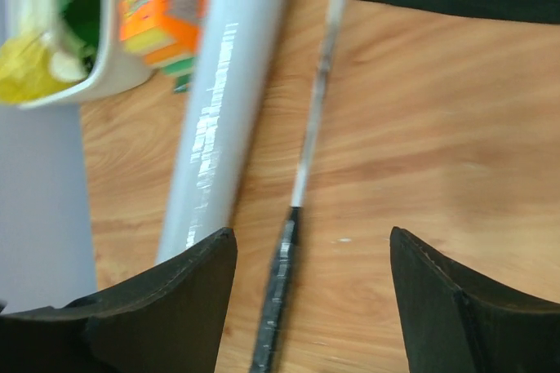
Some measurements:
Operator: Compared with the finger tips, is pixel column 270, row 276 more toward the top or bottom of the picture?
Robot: Bottom.
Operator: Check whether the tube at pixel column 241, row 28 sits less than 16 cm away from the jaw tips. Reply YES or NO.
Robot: NO.
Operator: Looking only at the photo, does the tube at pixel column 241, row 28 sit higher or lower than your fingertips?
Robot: Higher.
